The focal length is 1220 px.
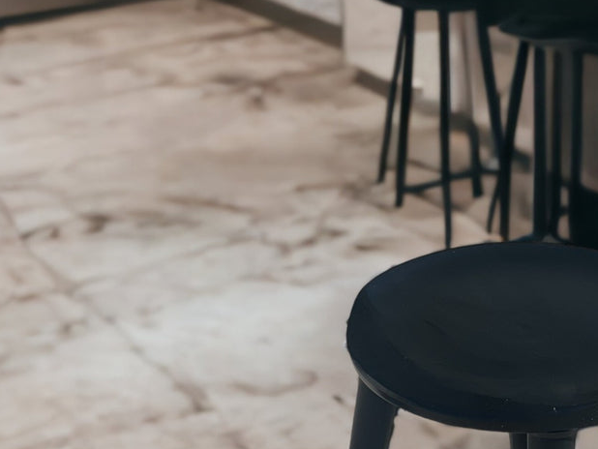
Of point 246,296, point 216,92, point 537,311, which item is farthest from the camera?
point 216,92

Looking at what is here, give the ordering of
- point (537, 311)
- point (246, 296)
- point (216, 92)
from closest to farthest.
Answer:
point (537, 311) → point (246, 296) → point (216, 92)

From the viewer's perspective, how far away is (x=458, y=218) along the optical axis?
11.2 feet

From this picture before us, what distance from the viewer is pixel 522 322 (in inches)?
55.3

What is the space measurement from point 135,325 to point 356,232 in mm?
736

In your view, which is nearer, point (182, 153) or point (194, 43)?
point (182, 153)

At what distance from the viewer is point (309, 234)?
339 cm

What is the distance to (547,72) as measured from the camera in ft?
9.91

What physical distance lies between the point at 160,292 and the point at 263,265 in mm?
285

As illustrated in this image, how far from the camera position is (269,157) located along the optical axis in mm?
4045

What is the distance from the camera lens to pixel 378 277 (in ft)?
5.02

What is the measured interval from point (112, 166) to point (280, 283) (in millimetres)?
1147

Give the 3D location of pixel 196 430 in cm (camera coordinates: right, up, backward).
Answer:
(-20, -41, -245)

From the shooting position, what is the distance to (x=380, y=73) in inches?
177

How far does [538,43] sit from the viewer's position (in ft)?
8.19

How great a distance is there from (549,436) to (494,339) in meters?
0.13

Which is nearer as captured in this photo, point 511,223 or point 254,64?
point 511,223

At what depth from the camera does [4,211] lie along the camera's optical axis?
3.72 meters

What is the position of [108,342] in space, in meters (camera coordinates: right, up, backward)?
(-0.43, -0.27, -2.85)

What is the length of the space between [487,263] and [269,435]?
96 centimetres

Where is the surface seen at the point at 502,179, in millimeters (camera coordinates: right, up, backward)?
(516, 115, -3080)

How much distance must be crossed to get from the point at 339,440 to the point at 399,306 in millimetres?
953
